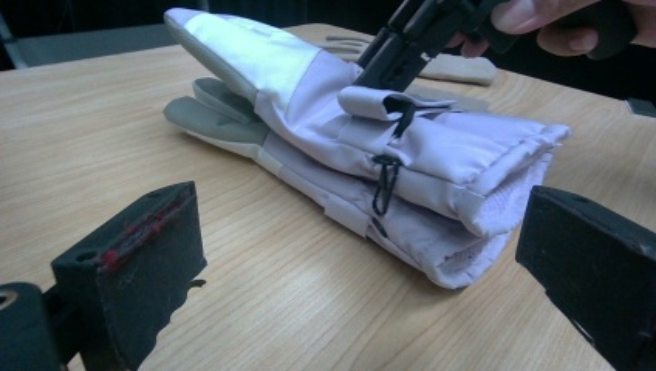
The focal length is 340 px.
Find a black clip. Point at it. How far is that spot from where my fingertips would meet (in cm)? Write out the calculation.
Where the fingertips would meet: at (358, 204), depth ≈ 11.2 cm
Black clip: at (389, 161), depth ≈ 14.5 cm
Ahead = object depth - fingertip depth = 14.5 - 11.2 = 3.3 cm
Right of the fingertips ≈ 1.6 cm
Down from the fingertips ≈ -1.7 cm
Total distance = √(ahead² + right² + down²) = √(3.3² + 1.6² + (-1.7)²) = 4.0 cm
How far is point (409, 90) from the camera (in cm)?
35.8
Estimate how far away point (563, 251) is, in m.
0.078
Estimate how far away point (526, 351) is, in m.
0.132
